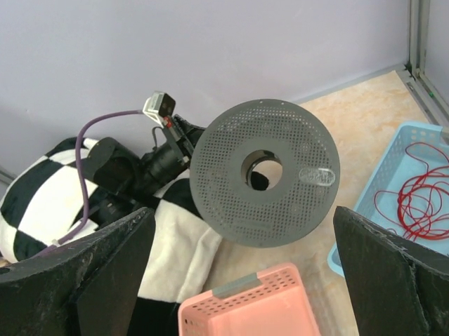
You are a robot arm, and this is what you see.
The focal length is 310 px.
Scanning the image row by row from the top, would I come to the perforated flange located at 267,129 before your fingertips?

yes

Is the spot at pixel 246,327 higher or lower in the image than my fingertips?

lower

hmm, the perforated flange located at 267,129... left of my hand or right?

right

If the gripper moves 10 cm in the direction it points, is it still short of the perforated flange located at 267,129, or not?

yes

